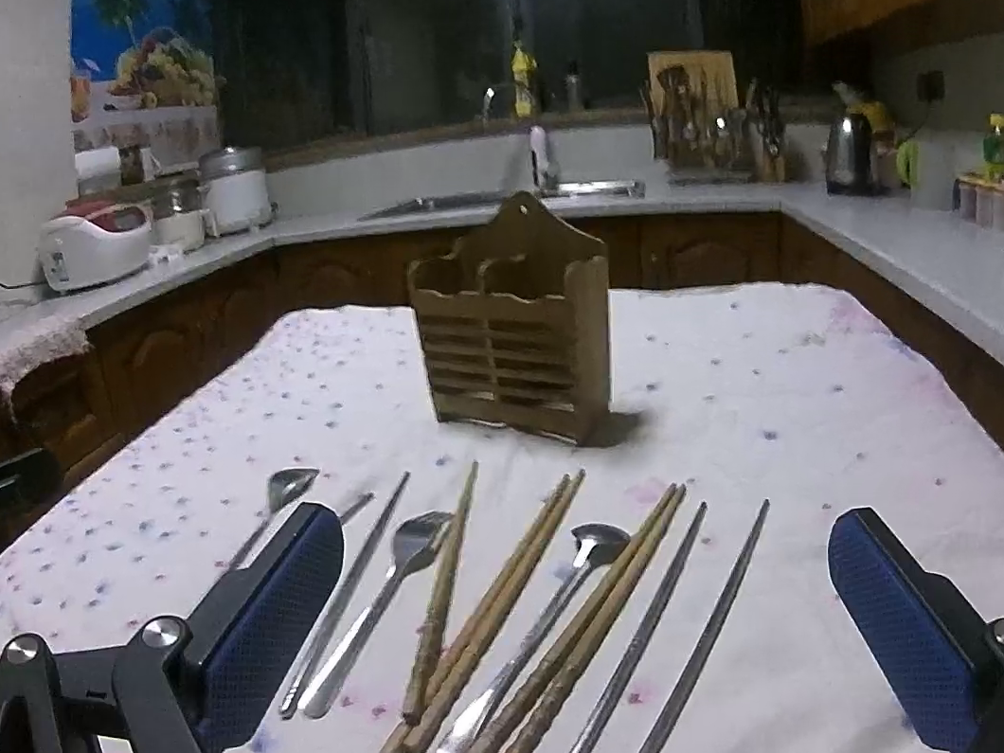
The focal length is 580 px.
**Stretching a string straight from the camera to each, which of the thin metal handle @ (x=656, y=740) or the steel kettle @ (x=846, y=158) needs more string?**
the steel kettle

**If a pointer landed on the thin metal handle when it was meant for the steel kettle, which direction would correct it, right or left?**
right

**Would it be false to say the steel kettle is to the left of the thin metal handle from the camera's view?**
yes

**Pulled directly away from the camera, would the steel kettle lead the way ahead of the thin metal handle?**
yes

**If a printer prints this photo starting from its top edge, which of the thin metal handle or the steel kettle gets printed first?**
the steel kettle

